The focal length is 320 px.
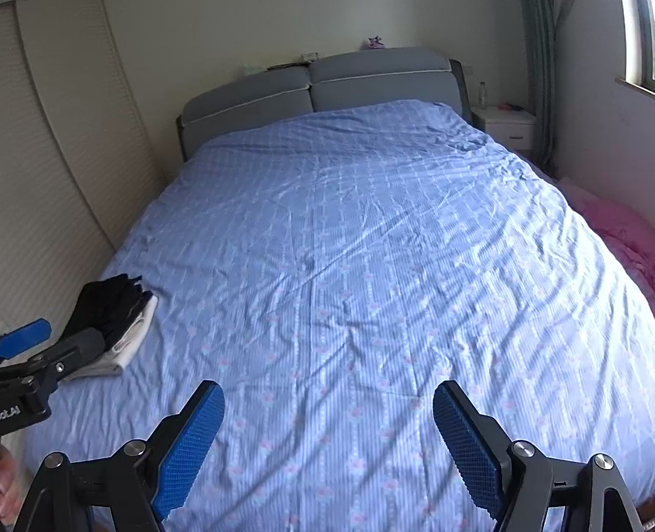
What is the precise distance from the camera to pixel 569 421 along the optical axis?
33.7 cm

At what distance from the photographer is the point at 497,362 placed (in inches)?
17.77

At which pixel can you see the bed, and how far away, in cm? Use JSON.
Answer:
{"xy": [375, 276], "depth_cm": 65.9}

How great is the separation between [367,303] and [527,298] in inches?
12.70

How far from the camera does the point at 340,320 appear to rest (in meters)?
0.587

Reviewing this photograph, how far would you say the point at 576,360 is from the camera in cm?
40.3

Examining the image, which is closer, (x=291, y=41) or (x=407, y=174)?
(x=407, y=174)

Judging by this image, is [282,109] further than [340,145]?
Yes

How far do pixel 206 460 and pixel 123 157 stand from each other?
2.058m

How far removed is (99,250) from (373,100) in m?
1.767

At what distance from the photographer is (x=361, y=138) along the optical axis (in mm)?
1306

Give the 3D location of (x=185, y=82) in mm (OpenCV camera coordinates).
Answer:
(-971, -1303, 1770)

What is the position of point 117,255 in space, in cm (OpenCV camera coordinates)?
(-83.0, -6.1, 105.6)

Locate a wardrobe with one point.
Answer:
(17,147)

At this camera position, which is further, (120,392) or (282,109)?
(282,109)

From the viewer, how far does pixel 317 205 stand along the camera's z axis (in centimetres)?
92.7

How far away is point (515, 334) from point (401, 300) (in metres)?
0.229

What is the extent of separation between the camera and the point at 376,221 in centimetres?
81.0

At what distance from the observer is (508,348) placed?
463 mm
